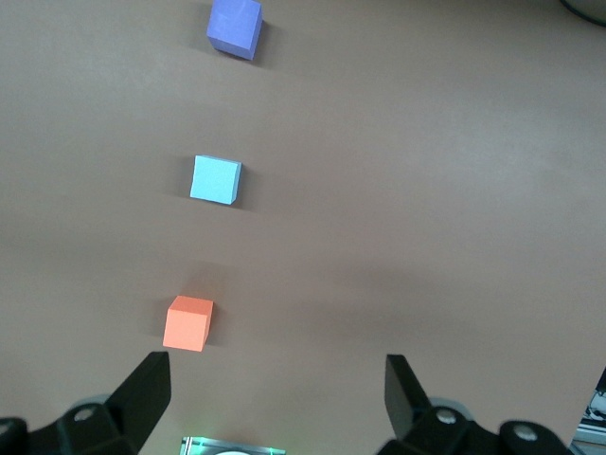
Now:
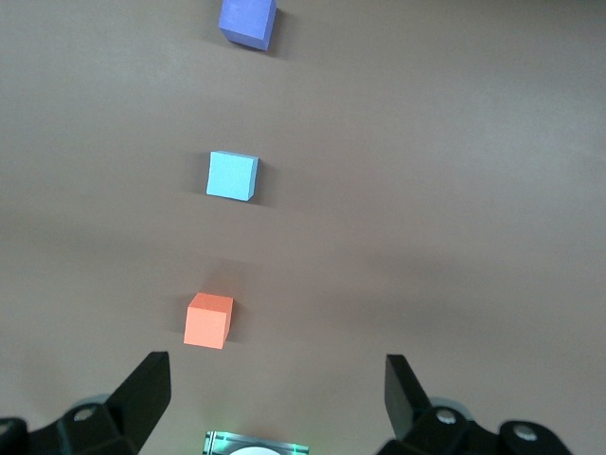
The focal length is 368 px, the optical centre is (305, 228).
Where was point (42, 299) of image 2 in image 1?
[13, 301]
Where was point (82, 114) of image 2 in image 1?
[65, 114]
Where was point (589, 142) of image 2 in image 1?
[549, 157]
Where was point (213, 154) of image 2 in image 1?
[198, 157]
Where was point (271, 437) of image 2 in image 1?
[248, 441]
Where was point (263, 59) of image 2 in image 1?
[248, 68]
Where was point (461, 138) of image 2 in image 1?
[434, 150]
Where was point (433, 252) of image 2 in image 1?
[407, 257]
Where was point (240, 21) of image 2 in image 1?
[227, 31]
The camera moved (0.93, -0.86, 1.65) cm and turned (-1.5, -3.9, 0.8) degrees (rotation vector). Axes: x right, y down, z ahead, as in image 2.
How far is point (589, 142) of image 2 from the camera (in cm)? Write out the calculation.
Same point in image 1: (549, 157)
Lens distortion: small
With the camera's turn undone = (549, 157) rotated by (1.5, 3.9, -0.8) degrees = (587, 139)
Disparity in y = 139 − 142 = -3 px, too small to triangulate
Depth by eye ≈ 56.8 cm
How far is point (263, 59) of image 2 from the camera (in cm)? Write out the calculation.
Same point in image 1: (248, 68)
Lens distortion: small
With the camera's turn undone = (248, 68) rotated by (1.5, 3.9, -0.8) degrees = (271, 58)
Disparity in x = 271 − 263 = 8 px, too small to triangulate
Depth by eye ≈ 52.9 cm
